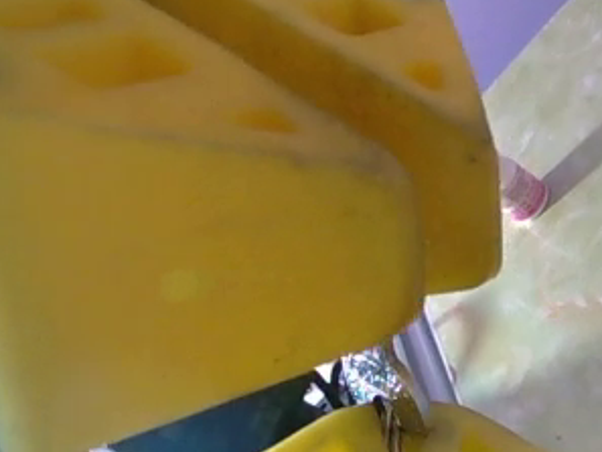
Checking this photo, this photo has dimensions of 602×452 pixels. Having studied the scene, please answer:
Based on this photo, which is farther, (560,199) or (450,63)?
(560,199)

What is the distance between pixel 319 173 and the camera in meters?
0.060

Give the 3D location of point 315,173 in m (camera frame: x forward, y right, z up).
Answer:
(0.060, 0.001, 0.004)

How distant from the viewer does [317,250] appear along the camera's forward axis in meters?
0.063

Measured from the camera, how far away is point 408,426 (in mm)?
86

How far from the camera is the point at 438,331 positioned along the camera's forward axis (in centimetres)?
48.8

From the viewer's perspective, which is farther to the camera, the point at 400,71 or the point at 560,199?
the point at 560,199

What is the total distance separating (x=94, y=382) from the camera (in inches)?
2.63

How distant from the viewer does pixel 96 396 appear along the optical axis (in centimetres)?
6.7

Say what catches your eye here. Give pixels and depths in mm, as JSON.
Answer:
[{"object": "key", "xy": [400, 432], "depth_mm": 85}]

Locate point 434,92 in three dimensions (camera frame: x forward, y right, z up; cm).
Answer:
(7.2, 1.2, 1.2)

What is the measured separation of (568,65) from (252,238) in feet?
1.667

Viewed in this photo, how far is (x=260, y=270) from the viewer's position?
63 millimetres

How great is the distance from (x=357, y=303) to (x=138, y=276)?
0.056 feet

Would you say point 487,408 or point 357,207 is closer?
point 357,207

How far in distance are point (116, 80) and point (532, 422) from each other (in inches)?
13.89

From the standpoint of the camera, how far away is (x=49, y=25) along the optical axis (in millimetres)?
75

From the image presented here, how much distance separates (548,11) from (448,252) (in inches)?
25.07
